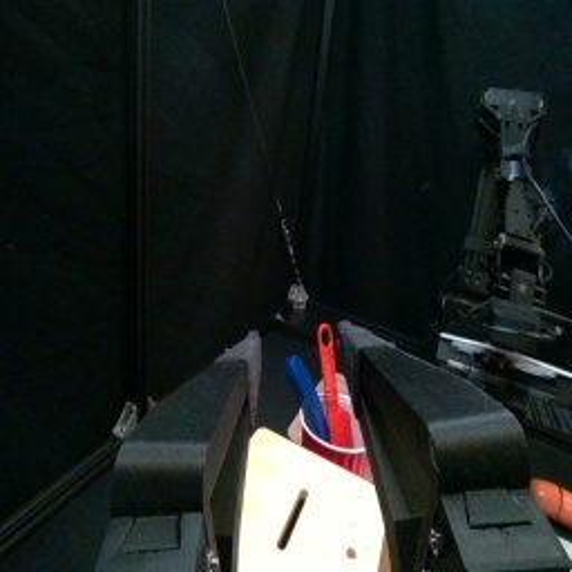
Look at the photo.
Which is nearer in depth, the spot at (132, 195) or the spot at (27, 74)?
spot at (27, 74)
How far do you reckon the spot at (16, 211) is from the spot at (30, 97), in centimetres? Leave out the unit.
8.7
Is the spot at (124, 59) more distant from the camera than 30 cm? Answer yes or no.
yes
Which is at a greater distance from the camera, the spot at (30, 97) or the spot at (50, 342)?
spot at (50, 342)
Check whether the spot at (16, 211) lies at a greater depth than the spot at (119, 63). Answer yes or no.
no
